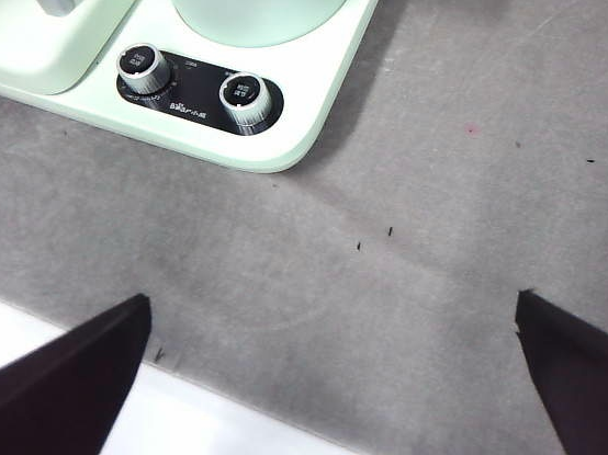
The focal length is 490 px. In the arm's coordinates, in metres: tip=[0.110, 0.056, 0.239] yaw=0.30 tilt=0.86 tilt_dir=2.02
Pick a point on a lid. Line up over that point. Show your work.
Lid: pixel (30, 49)
Going straight down, the gripper lands at: (387, 394)
Error right in the picture ≈ -0.246 m
Error up in the picture ≈ 0.227 m
Picture right, in the arm's axes = (cos(yaw), sin(yaw)) = (cos(0.30), sin(0.30)) = (0.955, 0.296)
Picture up, in the arm's axes = (-sin(yaw), cos(yaw)) = (-0.296, 0.955)
Move = error right × picture right + error up × picture up = -0.246 × (0.955, 0.296) + 0.227 × (-0.296, 0.955) = (-0.302, 0.144) m
Goal = tip + move = (0.110, 0.056) + (-0.302, 0.144) = (-0.192, 0.200) m
Length of the move = √((-0.302)² + 0.144²) = 0.335 m
Lined up to begin with (within 0.02 m)? 0.335 ≥ 0.02, so no
